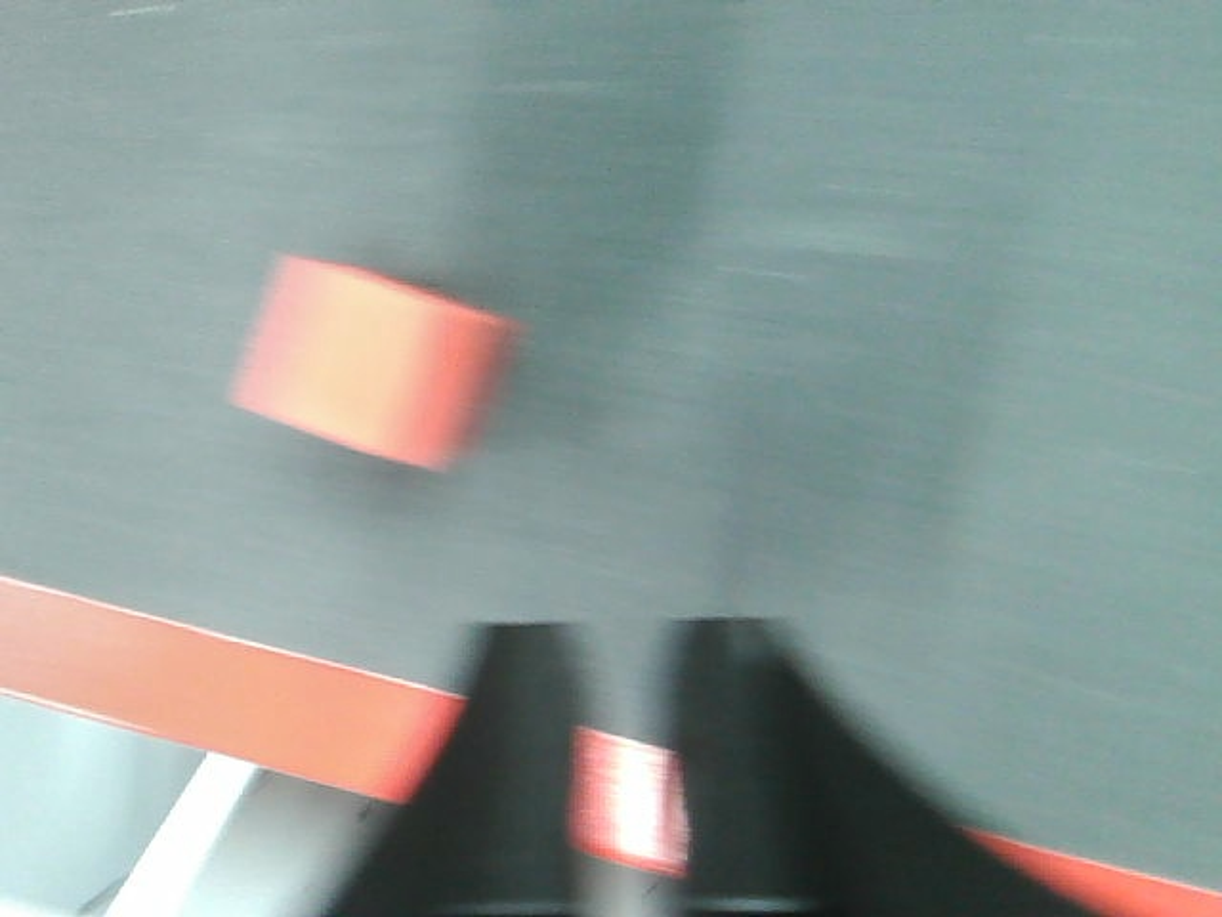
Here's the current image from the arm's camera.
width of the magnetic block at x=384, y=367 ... 35 millimeters
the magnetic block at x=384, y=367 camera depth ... 194 millimeters
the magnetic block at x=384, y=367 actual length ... 61 millimeters
